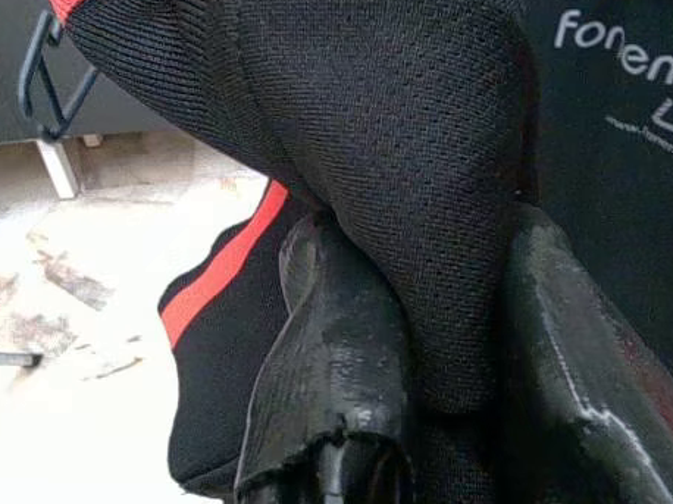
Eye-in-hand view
Query: Tell me how far into the scene the surface at <138, 263> sits, measured from the camera.
Result: 122.4 cm
Query: Tell me how far into the scene the surface at <279, 43> sits, measured from the camera.
Result: 7.1 cm
Query: Tell me how far into the scene the surface at <419, 379> sits, measured from the camera.
Result: 6.4 cm
